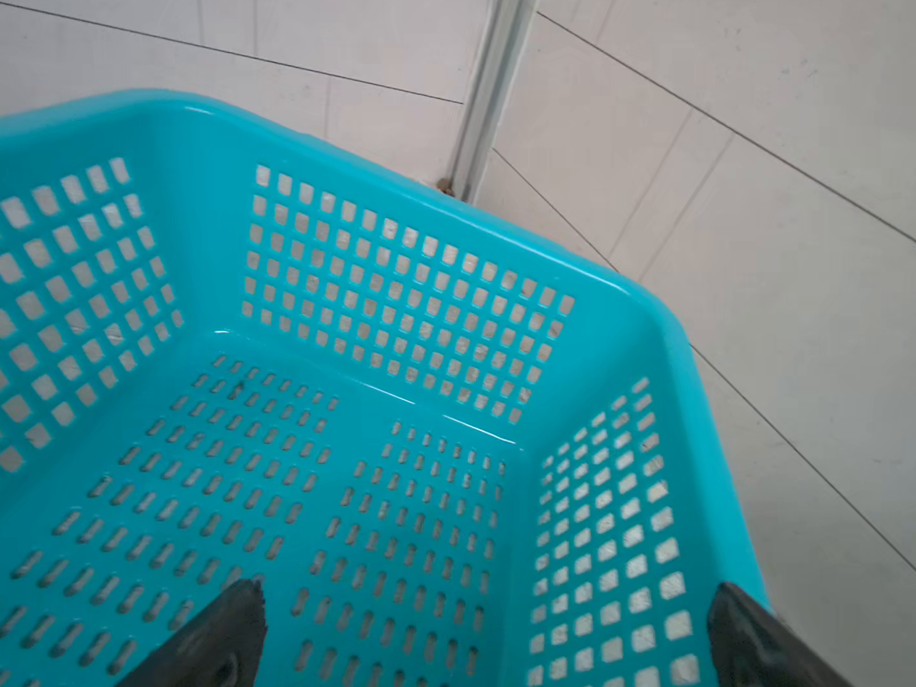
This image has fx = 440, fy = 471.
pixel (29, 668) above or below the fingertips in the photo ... Below.
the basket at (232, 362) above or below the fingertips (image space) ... Above.
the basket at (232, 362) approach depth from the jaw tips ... 15.9 centimeters.
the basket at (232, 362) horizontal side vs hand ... Left.
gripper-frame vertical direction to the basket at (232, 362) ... Down.
